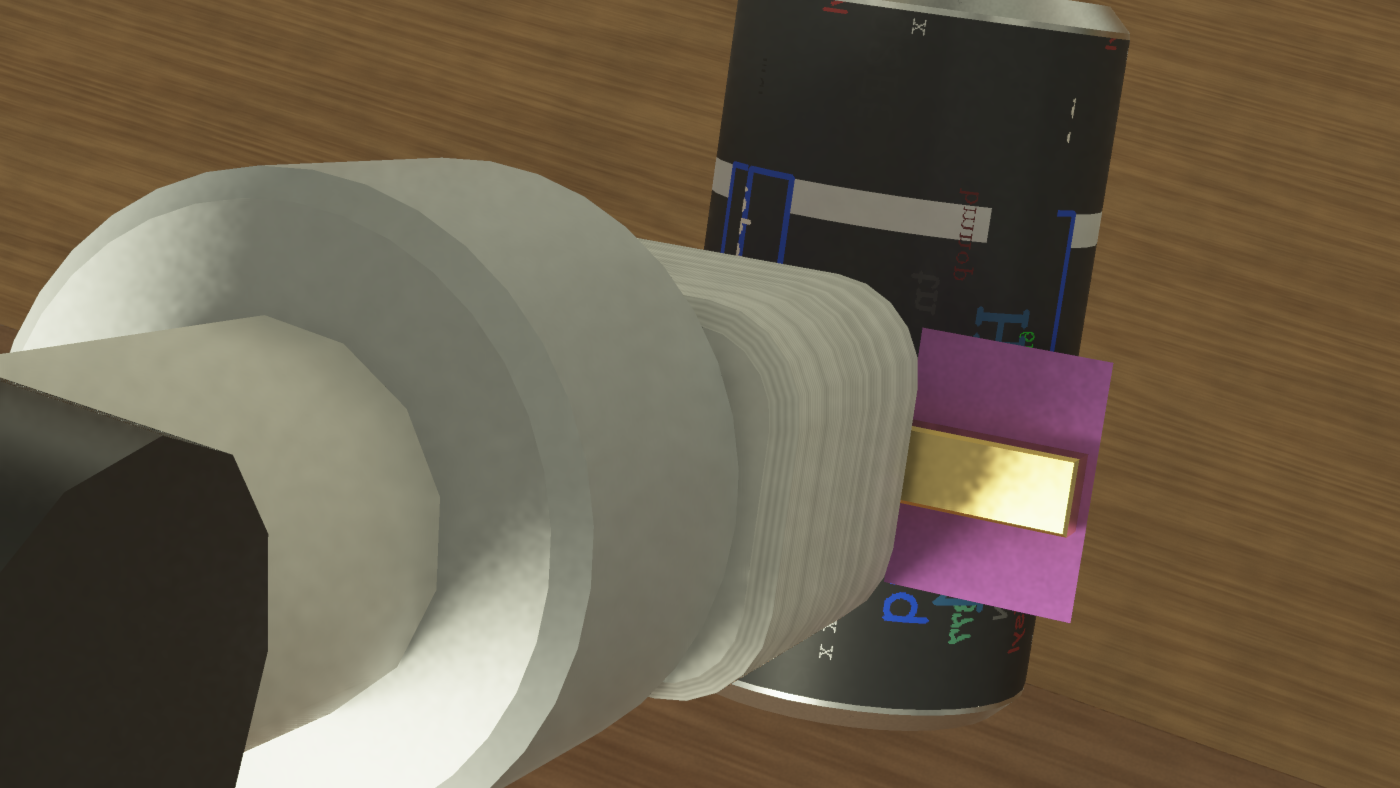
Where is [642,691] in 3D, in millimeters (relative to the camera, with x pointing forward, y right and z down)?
(271, -6, 32)

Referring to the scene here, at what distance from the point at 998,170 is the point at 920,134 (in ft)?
0.05

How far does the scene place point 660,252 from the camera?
1.032 feet

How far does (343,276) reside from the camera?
239mm

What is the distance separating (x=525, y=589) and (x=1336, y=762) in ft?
4.70

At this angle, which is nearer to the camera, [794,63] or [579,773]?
[794,63]

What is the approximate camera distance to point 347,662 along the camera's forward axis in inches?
8.99

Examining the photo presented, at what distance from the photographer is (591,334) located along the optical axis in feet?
0.81

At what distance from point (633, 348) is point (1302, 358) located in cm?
165.2

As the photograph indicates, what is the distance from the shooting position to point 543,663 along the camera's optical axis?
0.24 meters

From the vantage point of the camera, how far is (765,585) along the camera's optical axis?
27.6 cm

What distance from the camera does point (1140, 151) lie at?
200.6 centimetres

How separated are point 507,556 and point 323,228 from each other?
3.6 cm

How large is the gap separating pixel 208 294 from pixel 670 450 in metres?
0.05

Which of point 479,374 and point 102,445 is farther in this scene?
point 479,374

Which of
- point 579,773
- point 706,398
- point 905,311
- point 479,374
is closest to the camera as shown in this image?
point 479,374

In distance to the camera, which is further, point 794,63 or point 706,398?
point 794,63

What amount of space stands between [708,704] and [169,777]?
1.448 feet

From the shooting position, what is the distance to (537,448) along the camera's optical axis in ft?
0.77

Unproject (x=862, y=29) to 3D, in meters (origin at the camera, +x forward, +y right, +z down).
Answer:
(0.396, 0.026, -0.057)

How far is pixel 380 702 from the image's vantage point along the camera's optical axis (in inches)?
9.53

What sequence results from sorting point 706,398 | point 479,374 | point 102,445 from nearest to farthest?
point 102,445, point 479,374, point 706,398

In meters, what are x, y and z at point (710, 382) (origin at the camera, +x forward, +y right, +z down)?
(0.267, 0.001, -0.001)
